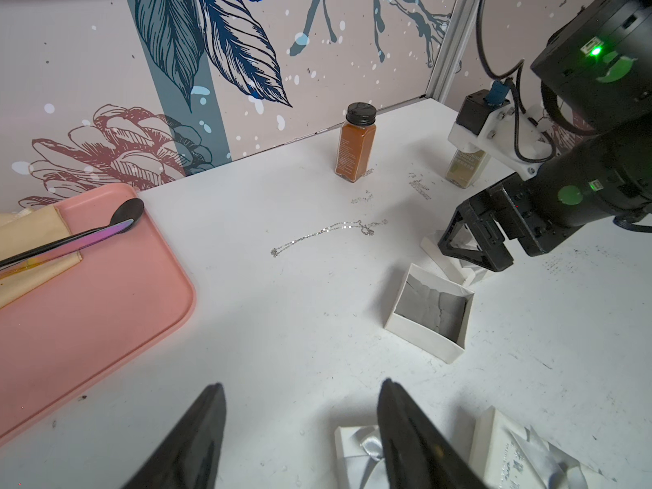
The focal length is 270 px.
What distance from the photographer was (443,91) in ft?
2.422

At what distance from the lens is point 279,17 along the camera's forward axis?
0.421 meters

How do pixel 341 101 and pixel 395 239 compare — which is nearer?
pixel 395 239

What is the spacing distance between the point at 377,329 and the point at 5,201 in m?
0.505

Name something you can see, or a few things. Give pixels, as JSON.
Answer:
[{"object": "thin silver necklace", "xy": [328, 230]}]

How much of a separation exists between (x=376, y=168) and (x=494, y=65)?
39.5cm

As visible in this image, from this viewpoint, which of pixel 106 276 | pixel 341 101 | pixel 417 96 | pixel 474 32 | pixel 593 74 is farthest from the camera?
pixel 417 96

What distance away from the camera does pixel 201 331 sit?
0.283 metres

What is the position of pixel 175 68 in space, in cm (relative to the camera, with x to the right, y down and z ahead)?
(-21.7, -23.5, 36.9)

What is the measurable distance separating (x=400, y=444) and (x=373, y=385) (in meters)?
0.207

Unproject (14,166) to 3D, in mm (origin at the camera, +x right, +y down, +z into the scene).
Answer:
(-401, -94, 313)

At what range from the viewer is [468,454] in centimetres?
25.0

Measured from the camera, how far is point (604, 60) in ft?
0.564

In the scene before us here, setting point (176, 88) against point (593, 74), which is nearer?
point (593, 74)

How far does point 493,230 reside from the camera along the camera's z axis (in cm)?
26.4

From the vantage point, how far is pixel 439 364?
29.5cm

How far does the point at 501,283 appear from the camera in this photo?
0.369 meters

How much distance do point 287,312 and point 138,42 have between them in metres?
0.373
